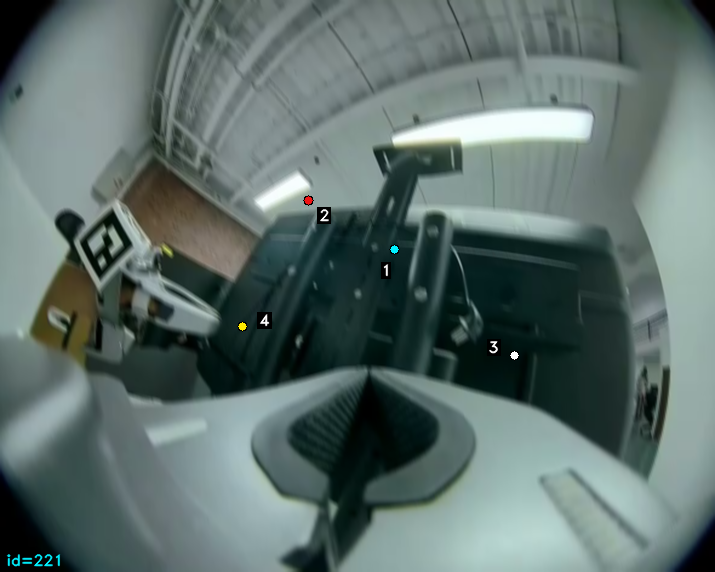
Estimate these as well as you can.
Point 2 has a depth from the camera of 245.5 cm.
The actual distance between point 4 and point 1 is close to 48.5 cm.
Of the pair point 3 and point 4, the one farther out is point 4.
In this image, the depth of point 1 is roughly 29.8 cm.
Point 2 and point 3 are 278.1 cm apart.
